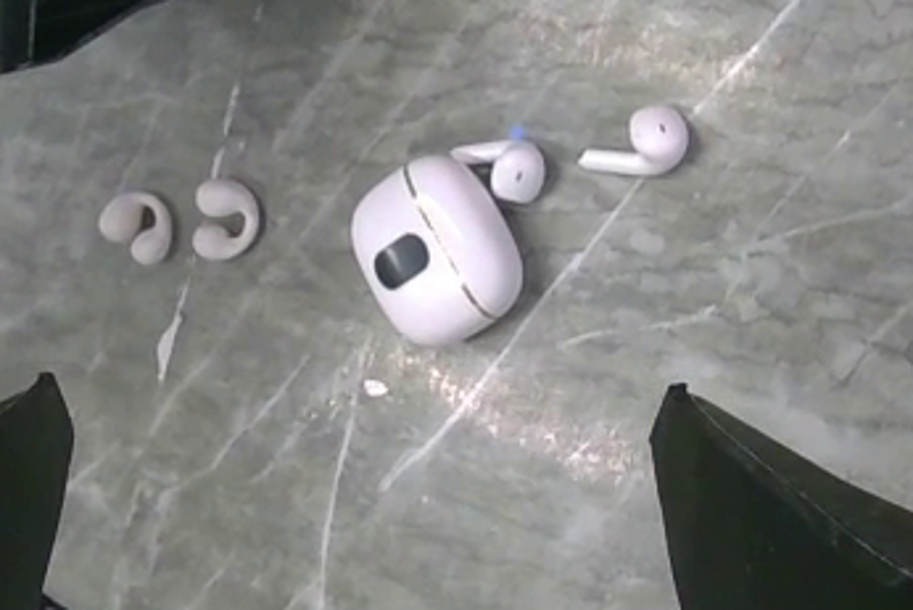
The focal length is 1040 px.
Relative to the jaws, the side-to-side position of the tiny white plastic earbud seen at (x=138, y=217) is 9 cm to the left.
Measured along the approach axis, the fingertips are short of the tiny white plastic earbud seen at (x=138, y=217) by 18 cm.
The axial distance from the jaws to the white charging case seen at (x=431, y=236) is 12 cm.
